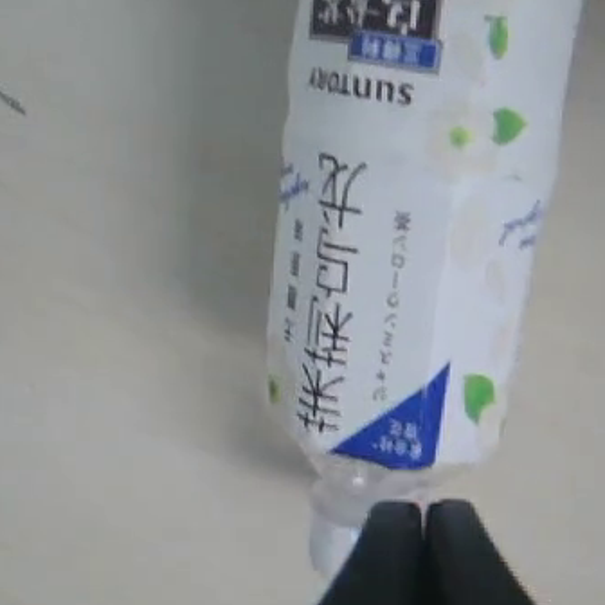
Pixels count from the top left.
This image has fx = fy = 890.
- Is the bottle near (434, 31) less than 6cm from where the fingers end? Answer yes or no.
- no
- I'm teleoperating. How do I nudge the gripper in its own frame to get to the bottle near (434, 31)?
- right by 0.3cm, up by 6.6cm, forward by 8.2cm
